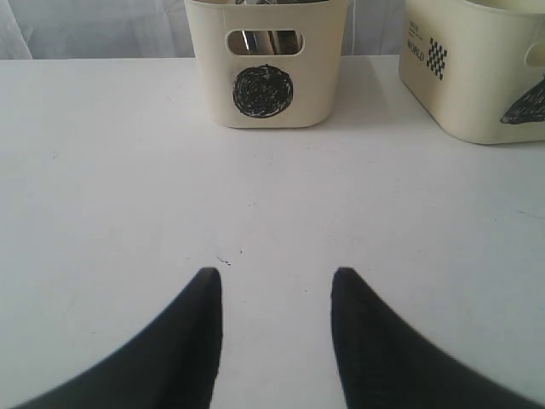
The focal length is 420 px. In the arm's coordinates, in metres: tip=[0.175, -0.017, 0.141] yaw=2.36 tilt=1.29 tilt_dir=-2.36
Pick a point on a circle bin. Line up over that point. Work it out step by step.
Circle bin: pixel (266, 64)
Going straight down, the gripper lands: below the picture
Gap right in the picture ≈ -0.006 m
Gap up in the picture ≈ 0.352 m
Picture right, in the arm's axes = (cos(yaw), sin(yaw)) = (cos(2.36), sin(2.36)) = (-0.710, 0.704)
Picture up, in the arm's axes = (-sin(yaw), cos(yaw)) = (-0.704, -0.710)
Move = gap right * picture right + gap up * picture up = -0.006 * (-0.710, 0.704) + 0.352 * (-0.704, -0.710) = (-0.244, -0.254) m
Goal = tip + move = (0.175, -0.017) + (-0.244, -0.254) = (-0.069, -0.271) m
Distance to move = sqrt((-0.244)^2 + (-0.254)^2) = 0.352 m
Lined up to begin with (within 0.02 m)? 0.352 >= 0.02, so no
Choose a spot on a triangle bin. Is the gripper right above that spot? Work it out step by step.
Triangle bin: pixel (477, 77)
Going straight down, the gripper lands: below the picture
Gap right in the picture ≈ 0.203 m
Gap up in the picture ≈ 0.321 m
Picture right, in the arm's axes = (cos(yaw), sin(yaw)) = (cos(2.36), sin(2.36)) = (-0.710, 0.704)
Picture up, in the arm's axes = (-sin(yaw), cos(yaw)) = (-0.704, -0.710)
Move = gap right * picture right + gap up * picture up = 0.203 * (-0.710, 0.704) + 0.321 * (-0.704, -0.710) = (-0.370, -0.085) m
Goal = tip + move = (0.175, -0.017) + (-0.370, -0.085) = (-0.195, -0.102) m
Distance to move = sqrt((-0.370)^2 + (-0.085)^2) = 0.380 m
Lined up (within 0.02 m)? 0.380 >= 0.02, so no
